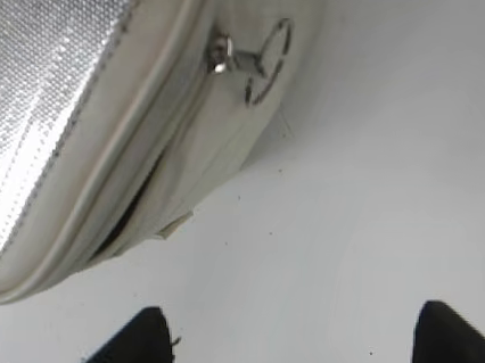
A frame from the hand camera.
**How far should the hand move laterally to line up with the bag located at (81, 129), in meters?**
0.053 meters left

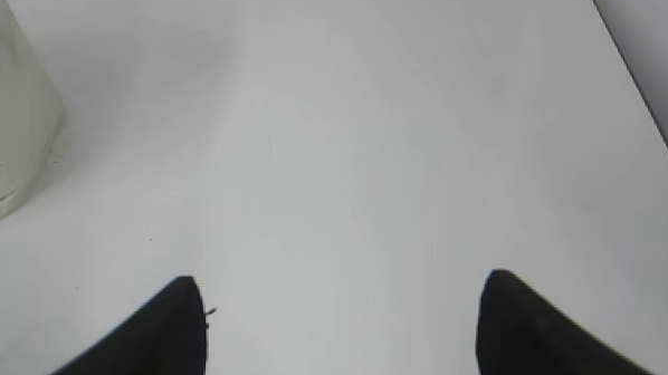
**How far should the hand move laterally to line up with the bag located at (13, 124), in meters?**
0.219 meters left

